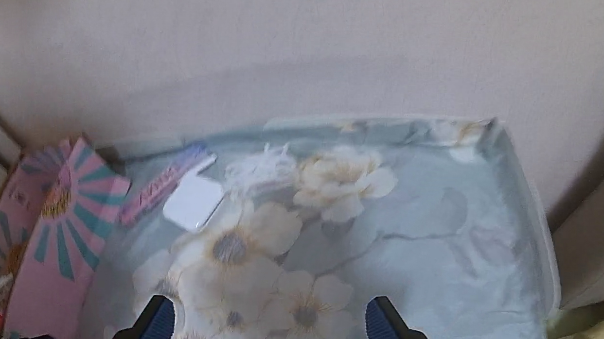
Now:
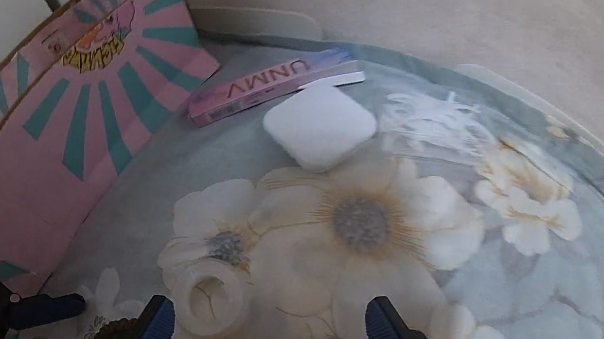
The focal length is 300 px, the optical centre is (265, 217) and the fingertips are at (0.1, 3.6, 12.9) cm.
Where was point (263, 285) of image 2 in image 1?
[187, 300]
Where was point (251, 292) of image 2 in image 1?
[182, 306]
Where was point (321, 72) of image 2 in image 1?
[187, 167]
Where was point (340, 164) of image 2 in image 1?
[210, 221]
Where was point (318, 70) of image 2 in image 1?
[185, 167]
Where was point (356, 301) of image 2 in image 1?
[236, 290]
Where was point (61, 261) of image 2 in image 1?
[76, 333]
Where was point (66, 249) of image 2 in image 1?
[77, 325]
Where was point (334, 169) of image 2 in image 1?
[207, 225]
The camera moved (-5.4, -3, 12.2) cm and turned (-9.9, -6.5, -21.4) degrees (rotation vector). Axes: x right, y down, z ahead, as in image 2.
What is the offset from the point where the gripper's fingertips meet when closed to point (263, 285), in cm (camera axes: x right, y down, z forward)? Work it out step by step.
Same point in image 1: (187, 300)
Lens distortion: small
With the camera's turn undone = (187, 300) rotated by (9.9, 6.5, 21.4) degrees = (209, 220)
Disparity in y = 220 - 285 = -65 px
Pixels from centre = 220 - 217 = 3 px
Depth = (focal length * move down - pixels from centre * move ahead) / disparity = (300 * (-3) - 3 * 12.2) / (-65) = (-900 - 36.6) / (-65) = -936.6 / (-65) = 14.4 cm
Right of the camera = (x - centre x) * depth / focal length = (263 - 265) * 14.4 / 300 = -0.1 cm
Down from the camera = (y - centre y) * depth / focal length = (285 - 217) * 14.4 / 300 = 3.3 cm
From the fingertips = (right, down, depth) - fingertips = (-0.1, 3.3, 14.4) - (0.1, 3.6, 12.9) = (-0.2, -0.3, 1.5) cm
Would the fingertips close on that exact spot? no
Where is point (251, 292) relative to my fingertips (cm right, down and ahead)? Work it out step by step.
Same point in image 1: (182, 306)
Lens distortion: small
With the camera's turn undone = (182, 306) rotated by (9.9, 6.5, 21.4) degrees = (203, 223)
Disparity in y = 223 - 292 = -69 px
Pixels from centre = 223 - 217 = 6 px
Depth = (focal length * move down - pixels from centre * move ahead) / disparity = (300 * (-3) - 6 * 12.2) / (-69) = (-900 - 73.2) / (-69) = -973.2 / (-69) = 14.1 cm
Right of the camera = (x - centre x) * depth / focal length = (251 - 265) * 14.1 / 300 = -0.7 cm
Down from the camera = (y - centre y) * depth / focal length = (292 - 217) * 14.1 / 300 = 3.5 cm
From the fingertips = (right, down, depth) - fingertips = (-0.7, 3.5, 14.1) - (0.1, 3.6, 12.9) = (-0.8, -0.1, 1.2) cm
Would the fingertips close on that exact spot? maybe
